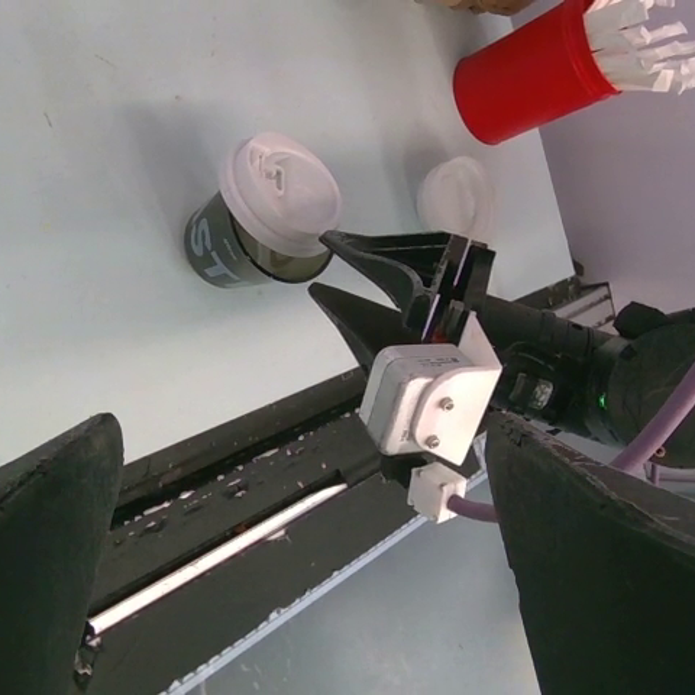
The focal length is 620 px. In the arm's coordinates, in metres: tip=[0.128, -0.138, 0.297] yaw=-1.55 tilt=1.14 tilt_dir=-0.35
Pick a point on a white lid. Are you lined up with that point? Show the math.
White lid: pixel (277, 184)
Where the gripper would land if it went straight down: (11, 429)
Error right in the image ≈ 0.125 m
Error up in the image ≈ 0.152 m
Image right, in the arm's axes = (cos(yaw), sin(yaw)) = (cos(-1.55), sin(-1.55)) = (0.021, -1.000)
Image up, in the arm's axes = (-sin(yaw), cos(yaw)) = (1.000, 0.021)
Move = error right · image right + error up · image up = 0.125 · (0.021, -1.000) + 0.152 · (1.000, 0.021) = (0.155, -0.122) m
New position = tip + move = (0.128, -0.138) + (0.155, -0.122) = (0.283, -0.260) m
Length of the move = √(0.155² + (-0.122)²) = 0.197 m
Lined up (within 0.02 m)? 0.197 ≥ 0.02, so no
